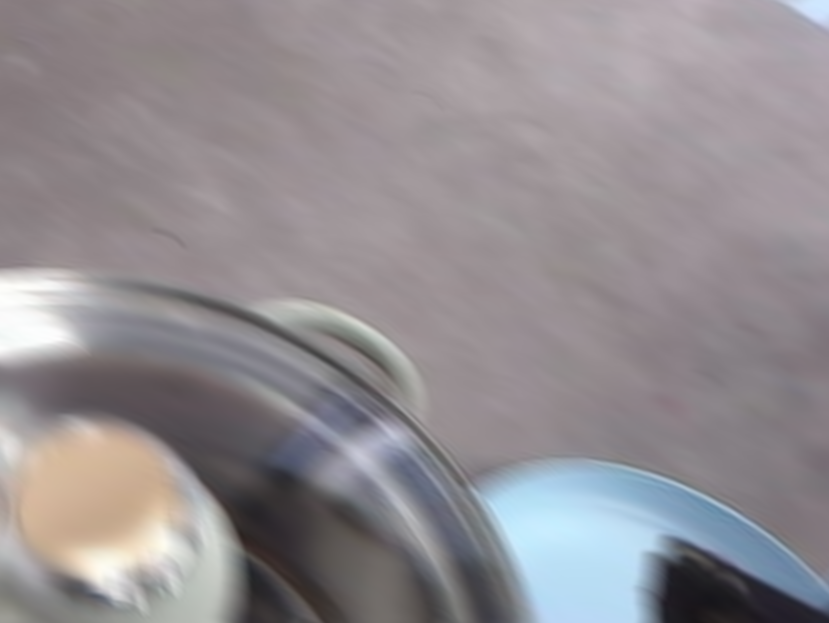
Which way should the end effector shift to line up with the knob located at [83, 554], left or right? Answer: Left
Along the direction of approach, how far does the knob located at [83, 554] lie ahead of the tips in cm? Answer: 9.4 centimetres
